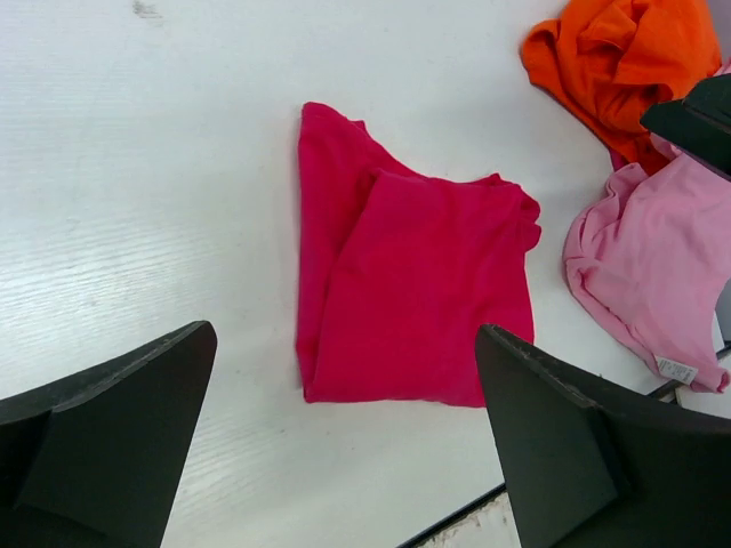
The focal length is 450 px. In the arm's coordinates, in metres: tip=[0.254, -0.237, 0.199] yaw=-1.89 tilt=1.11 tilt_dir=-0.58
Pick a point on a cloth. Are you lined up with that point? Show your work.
Cloth: at (412, 259)
Where the gripper would land if lowered vertically: (230, 342)
Error right in the image ≈ 0.130 m
Error up in the image ≈ 0.066 m
Image right, in the arm's axes = (cos(yaw), sin(yaw)) = (cos(-1.89), sin(-1.89)) = (-0.314, -0.949)
Image up, in the arm's axes = (-sin(yaw), cos(yaw)) = (0.949, -0.314)
Move = error right · image right + error up · image up = 0.130 · (-0.314, -0.949) + 0.066 · (0.949, -0.314) = (0.022, -0.144) m
Goal = tip + move = (0.254, -0.237) + (0.022, -0.144) = (0.276, -0.381) m
Length of the move = √(0.022² + (-0.144)²) = 0.146 m
Lined up (within 0.02 m)? 0.146 ≥ 0.02, so no
